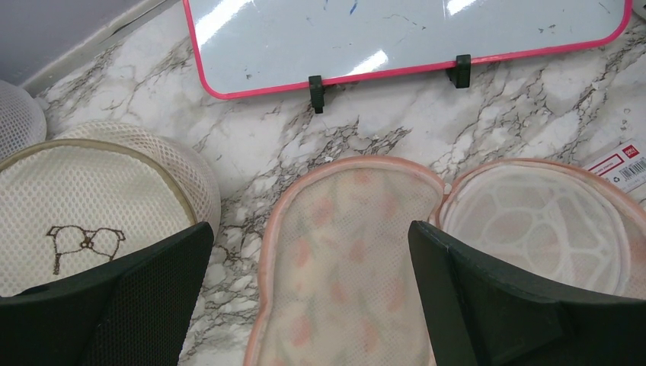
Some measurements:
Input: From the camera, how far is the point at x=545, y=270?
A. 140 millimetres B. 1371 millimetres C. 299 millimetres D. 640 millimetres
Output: C
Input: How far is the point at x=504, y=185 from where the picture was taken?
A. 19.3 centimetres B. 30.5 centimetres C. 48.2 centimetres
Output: B
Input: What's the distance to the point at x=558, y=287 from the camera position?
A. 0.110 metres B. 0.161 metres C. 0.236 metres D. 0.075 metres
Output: D
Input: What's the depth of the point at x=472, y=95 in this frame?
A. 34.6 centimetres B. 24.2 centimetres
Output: A
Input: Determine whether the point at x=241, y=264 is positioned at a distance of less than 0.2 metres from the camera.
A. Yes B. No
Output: B
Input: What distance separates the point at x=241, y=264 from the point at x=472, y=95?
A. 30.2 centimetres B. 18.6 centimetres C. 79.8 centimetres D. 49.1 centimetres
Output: A
